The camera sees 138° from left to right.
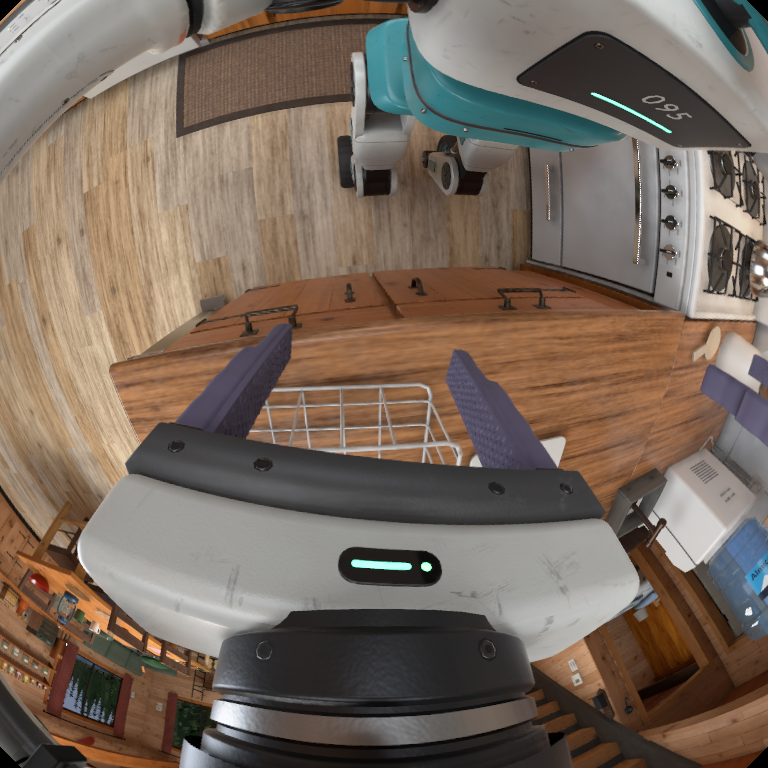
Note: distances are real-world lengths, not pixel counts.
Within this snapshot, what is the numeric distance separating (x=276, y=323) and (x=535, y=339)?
47.4 centimetres

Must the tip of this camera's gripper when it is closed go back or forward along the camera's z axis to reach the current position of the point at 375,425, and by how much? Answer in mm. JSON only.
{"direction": "forward", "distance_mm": 314}

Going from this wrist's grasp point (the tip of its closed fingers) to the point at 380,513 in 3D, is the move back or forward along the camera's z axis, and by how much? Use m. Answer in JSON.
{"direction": "back", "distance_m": 0.143}

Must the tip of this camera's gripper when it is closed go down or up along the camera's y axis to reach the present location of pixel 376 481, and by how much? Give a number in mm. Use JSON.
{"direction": "down", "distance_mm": 43}

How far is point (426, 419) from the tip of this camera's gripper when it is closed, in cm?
34.0

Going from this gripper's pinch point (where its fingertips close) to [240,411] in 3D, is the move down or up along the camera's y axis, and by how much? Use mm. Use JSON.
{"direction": "down", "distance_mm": 31}

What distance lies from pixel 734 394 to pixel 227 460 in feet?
1.009

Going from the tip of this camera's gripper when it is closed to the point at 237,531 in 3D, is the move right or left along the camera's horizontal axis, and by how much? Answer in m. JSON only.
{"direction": "left", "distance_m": 0.019}

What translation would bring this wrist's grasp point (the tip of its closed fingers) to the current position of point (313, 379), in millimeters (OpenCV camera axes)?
(-98, 14, 263)

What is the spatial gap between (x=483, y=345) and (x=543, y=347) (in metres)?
0.117

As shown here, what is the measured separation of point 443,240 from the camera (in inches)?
48.84

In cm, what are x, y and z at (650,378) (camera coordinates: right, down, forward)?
(62.8, -1.3, 56.6)

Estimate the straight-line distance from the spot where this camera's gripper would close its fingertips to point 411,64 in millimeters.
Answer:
330

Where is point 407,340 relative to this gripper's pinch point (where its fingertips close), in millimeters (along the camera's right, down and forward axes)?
(42, -43, 253)

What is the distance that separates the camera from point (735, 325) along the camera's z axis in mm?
543

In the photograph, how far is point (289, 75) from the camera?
81.9cm

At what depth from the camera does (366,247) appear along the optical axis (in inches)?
48.11

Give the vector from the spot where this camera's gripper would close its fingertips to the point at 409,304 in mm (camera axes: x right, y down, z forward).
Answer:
(60, -143, 430)

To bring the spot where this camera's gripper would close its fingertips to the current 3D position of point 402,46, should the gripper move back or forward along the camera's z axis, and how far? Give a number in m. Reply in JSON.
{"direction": "forward", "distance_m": 0.026}

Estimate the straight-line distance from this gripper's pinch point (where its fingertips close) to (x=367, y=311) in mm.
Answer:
418
